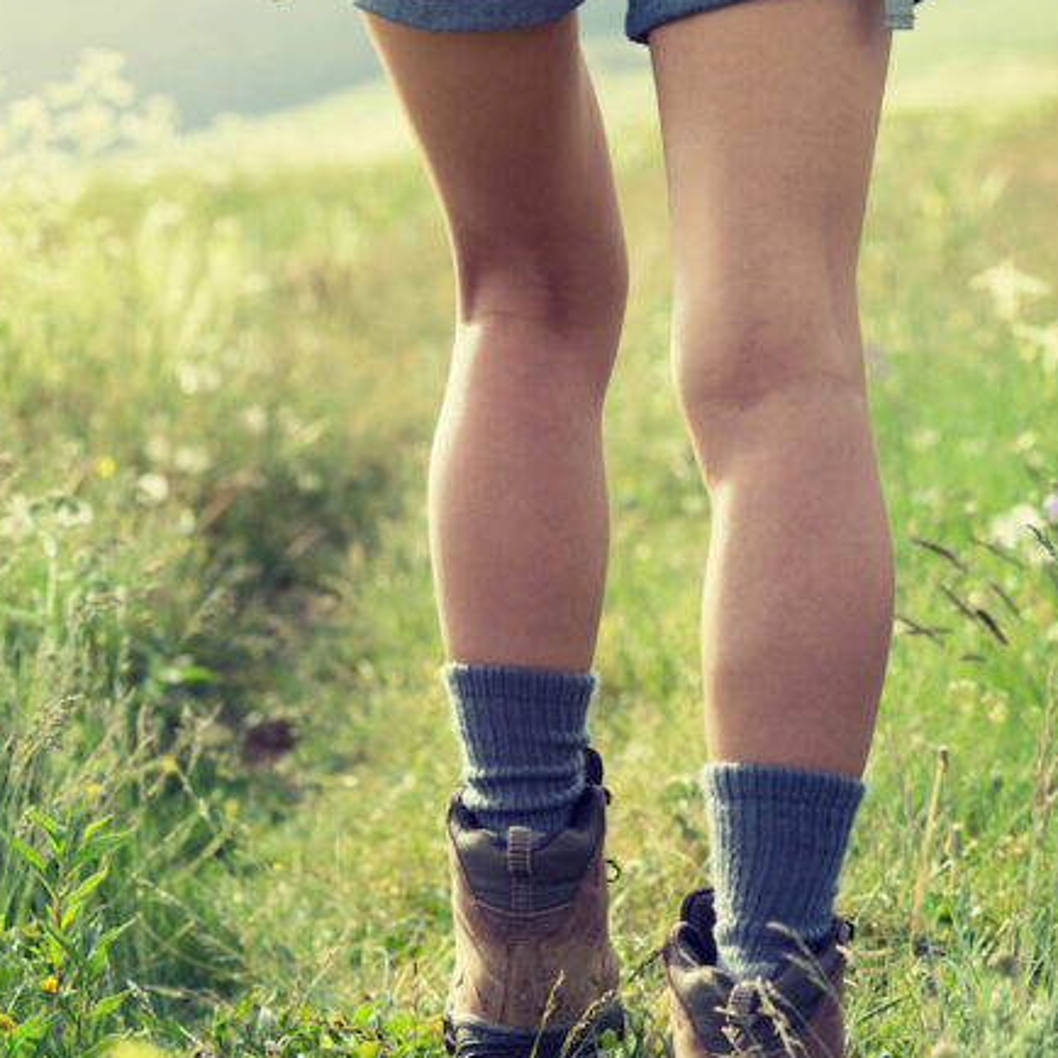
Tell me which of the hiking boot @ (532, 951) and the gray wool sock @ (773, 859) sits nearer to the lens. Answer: gray wool sock
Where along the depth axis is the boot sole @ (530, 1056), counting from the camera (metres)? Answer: 1.29
